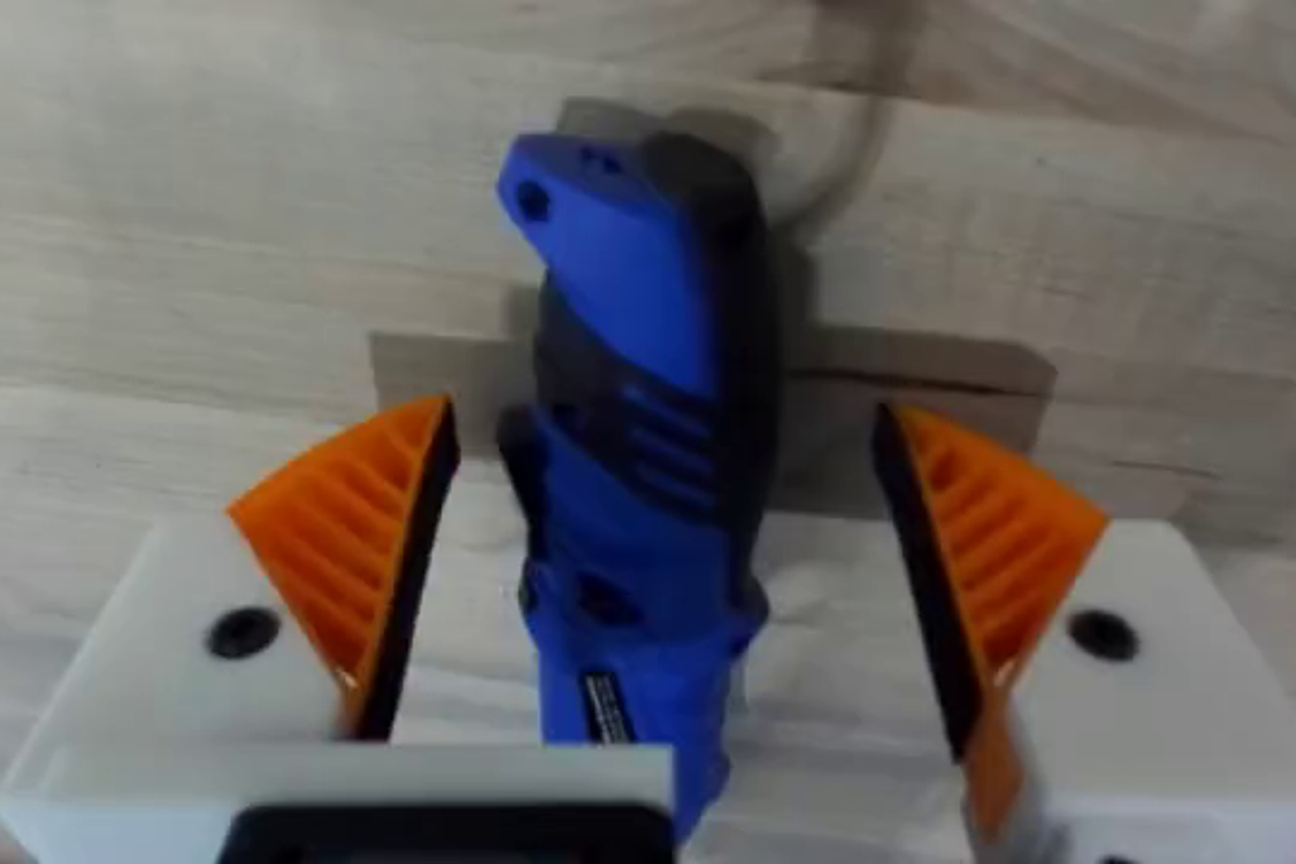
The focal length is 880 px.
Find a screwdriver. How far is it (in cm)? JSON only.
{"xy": [634, 421], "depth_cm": 18.5}
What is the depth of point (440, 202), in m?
0.19
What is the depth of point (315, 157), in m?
0.19
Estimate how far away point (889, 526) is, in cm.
22.0
